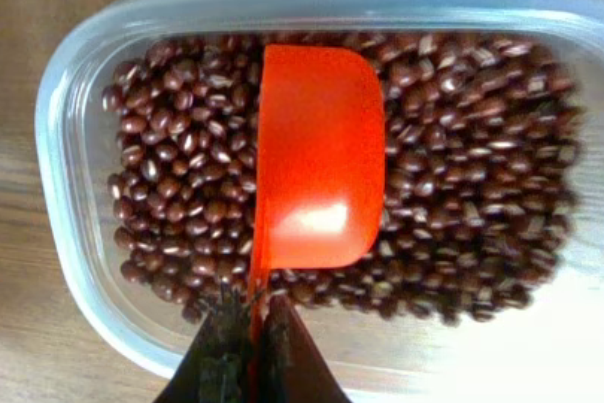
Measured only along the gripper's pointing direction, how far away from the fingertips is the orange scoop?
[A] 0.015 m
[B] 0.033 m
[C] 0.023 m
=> B
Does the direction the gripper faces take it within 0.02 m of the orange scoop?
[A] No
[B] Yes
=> A
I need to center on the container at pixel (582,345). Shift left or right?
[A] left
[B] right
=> B
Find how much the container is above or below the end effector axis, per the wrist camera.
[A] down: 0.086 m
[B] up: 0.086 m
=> A
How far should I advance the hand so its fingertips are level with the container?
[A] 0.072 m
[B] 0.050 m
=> A
